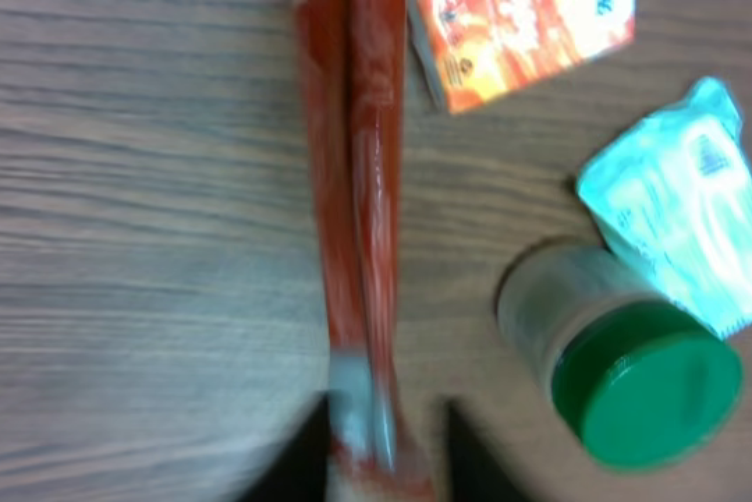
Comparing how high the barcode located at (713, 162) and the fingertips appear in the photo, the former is higher.
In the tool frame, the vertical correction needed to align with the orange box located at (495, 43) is 71 millimetres up.
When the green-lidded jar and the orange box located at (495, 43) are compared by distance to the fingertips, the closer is the green-lidded jar.
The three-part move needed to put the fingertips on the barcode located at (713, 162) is 143 millimetres right, 23 millimetres up and 128 millimetres forward.
